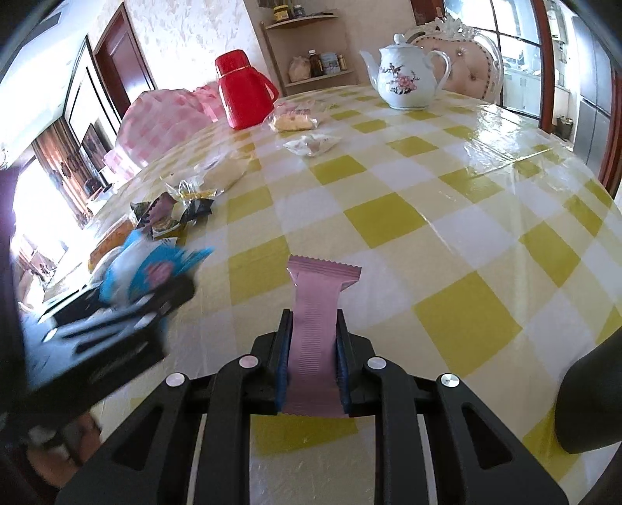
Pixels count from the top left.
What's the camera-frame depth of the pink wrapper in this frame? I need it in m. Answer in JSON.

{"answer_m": 0.103}

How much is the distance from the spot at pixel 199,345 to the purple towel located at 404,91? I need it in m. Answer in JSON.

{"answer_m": null}

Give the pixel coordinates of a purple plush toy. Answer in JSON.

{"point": null}

